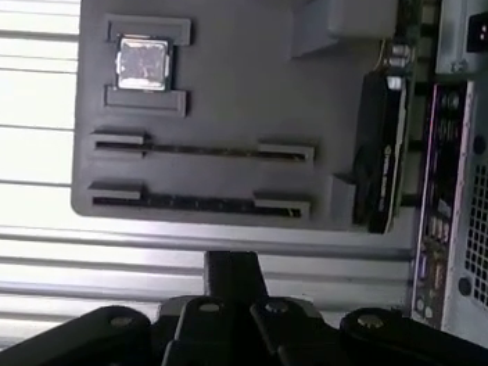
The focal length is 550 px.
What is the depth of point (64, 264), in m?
0.38
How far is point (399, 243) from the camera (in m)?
0.38
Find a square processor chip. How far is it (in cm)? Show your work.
Location: (143, 58)
Endpoints: (117, 64), (168, 64)
Span in pixels = 168 − 117 = 51 px
Actual span ≈ 3.3 cm
Distance = focal length × actual span ÷ span in pixels = 550 × 3.3 ÷ 51 = 35.6 cm
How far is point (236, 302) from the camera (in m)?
0.13
